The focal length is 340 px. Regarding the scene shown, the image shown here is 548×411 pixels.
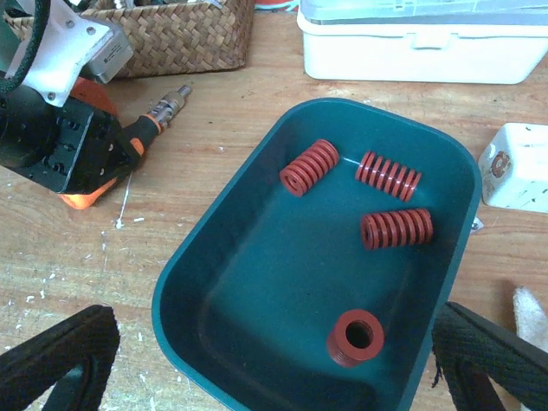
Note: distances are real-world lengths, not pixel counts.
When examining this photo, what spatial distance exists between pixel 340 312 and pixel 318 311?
17 millimetres

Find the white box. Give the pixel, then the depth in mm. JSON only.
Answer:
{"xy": [413, 41], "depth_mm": 342}

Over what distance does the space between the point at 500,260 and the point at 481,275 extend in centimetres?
2.3

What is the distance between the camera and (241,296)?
10.60 inches

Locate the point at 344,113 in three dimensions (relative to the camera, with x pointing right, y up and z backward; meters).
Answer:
(0.062, 0.081, -0.298)

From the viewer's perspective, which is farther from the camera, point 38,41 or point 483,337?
point 38,41

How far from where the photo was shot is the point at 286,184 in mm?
316

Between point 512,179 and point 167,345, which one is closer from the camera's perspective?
point 167,345

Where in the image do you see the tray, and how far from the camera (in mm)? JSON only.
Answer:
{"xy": [257, 284], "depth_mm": 274}

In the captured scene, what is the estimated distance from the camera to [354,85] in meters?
0.40

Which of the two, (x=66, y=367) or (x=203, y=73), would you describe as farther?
(x=203, y=73)

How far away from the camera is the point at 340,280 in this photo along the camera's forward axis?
0.27 metres

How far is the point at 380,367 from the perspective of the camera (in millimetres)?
235

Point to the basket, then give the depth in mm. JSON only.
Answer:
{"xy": [170, 34], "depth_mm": 367}

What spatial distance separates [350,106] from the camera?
29.1 centimetres

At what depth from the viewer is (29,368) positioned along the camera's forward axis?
6.4 centimetres

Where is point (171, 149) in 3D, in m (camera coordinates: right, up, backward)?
(-0.110, 0.061, -0.361)

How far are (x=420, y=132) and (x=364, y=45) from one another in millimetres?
137

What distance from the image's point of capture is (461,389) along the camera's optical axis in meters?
0.08

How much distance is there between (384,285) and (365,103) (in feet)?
0.69
